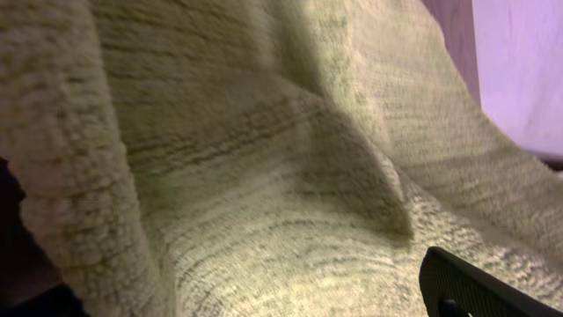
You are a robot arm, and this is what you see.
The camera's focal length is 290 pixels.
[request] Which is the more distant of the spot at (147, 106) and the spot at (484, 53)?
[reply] the spot at (484, 53)
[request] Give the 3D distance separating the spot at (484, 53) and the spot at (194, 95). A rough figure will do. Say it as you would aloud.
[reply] seventy centimetres
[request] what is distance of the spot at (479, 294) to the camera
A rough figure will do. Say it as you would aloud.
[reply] seven centimetres
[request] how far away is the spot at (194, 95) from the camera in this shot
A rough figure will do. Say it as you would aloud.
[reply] nine centimetres
